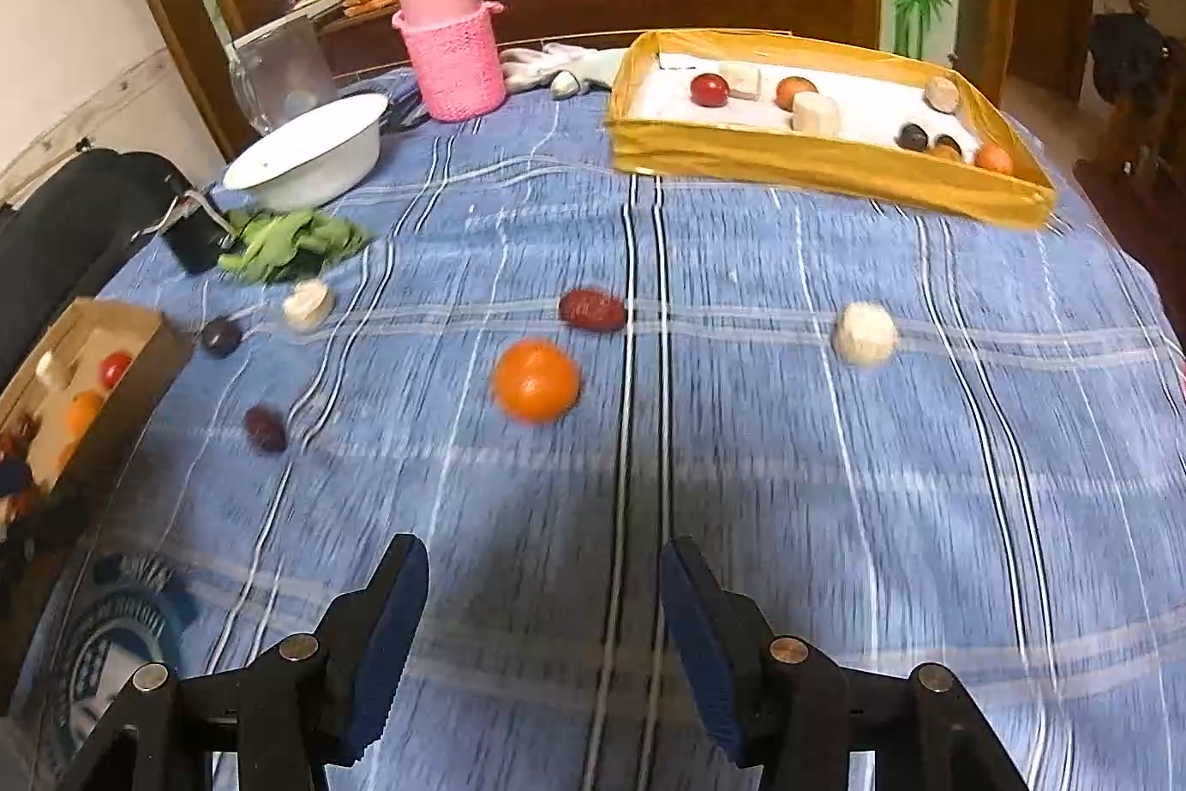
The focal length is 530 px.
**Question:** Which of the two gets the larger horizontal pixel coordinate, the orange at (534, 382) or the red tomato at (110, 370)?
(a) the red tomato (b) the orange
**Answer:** b

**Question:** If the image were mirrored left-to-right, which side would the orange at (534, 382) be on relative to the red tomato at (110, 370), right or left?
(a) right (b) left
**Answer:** b

